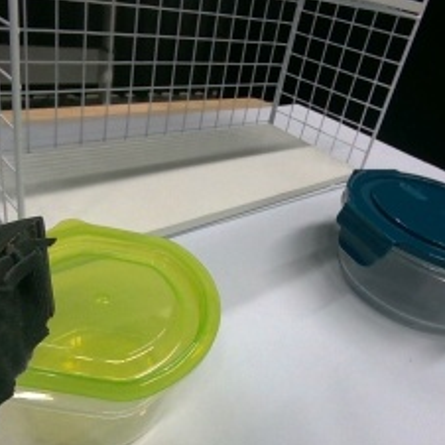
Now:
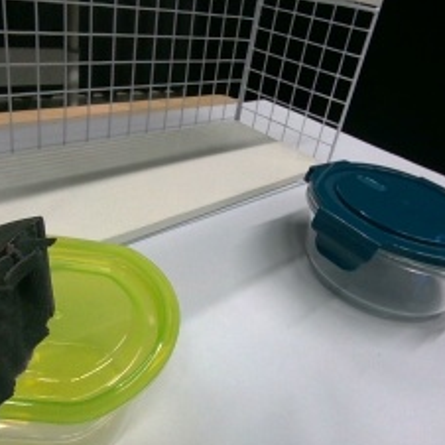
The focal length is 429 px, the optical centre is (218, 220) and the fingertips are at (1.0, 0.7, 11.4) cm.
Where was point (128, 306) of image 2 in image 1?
[170, 296]
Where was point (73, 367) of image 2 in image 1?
[118, 350]
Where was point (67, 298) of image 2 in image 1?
[112, 286]
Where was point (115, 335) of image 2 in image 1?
[157, 323]
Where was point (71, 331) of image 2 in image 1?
[115, 317]
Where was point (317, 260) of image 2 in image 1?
[349, 265]
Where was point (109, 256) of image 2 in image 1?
[151, 248]
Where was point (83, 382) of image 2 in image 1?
[128, 365]
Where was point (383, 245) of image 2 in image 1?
[417, 252]
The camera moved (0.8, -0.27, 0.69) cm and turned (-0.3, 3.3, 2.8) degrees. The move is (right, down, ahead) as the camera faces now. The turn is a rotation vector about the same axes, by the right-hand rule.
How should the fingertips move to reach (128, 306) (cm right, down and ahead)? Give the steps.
Match in image 1: (170, 296)
Lens distortion: small
Without the rotation = (170, 296) rotated by (0.3, -3.3, -2.8) degrees = (149, 297)
Shift in x = 149 − 128 = 21 px
Pixels from centre = 149 − 218 = -69 px
Depth = (focal length × move right − pixels from centre × move ahead) ÷ shift = (429 × 0.8 − (-69) × 0.69) ÷ 21 = (343.2 − (-47.61)) ÷ 21 = 390.81 ÷ 21 = 18.6 cm
Right of the camera = (x − centre x) × depth ÷ focal length = (128 − 218) × 18.6 ÷ 429 = -3.9 cm
Down from the camera = (y − centre y) × depth ÷ focal length = (306 − 220) × 18.6 ÷ 429 = 3.7 cm
From the fingertips = (right, down, depth) − fingertips = (-3.9, 3.7, 18.6) − (1.0, 0.7, 11.4) = (-4.9, 3.0, 7.2) cm
Between the fingers? no
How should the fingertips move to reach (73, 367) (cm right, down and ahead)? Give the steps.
Match in image 1: (118, 350)
Lens distortion: small
Without the rotation = (118, 350) rotated by (0.3, -3.3, -2.8) degrees = (98, 355)
Shift in x = 98 − 73 = 25 px
Pixels from centre = 98 − 218 = -120 px
Depth = (focal length × move right − pixels from centre × move ahead) ÷ shift = (429 × 0.8 − (-120) × 0.69) ÷ 25 = (343.2 − (-82.8)) ÷ 25 = 426 ÷ 25 = 17.0 cm
Right of the camera = (x − centre x) × depth ÷ focal length = (73 − 218) × 17.0 ÷ 429 = -5.7 cm
Down from the camera = (y − centre y) × depth ÷ focal length = (367 − 220) × 17.0 ÷ 429 = 5.8 cm
From the fingertips = (right, down, depth) − fingertips = (-5.7, 5.8, 17.0) − (1.0, 0.7, 11.4) = (-6.7, 5.1, 5.6) cm
Between the fingers? no
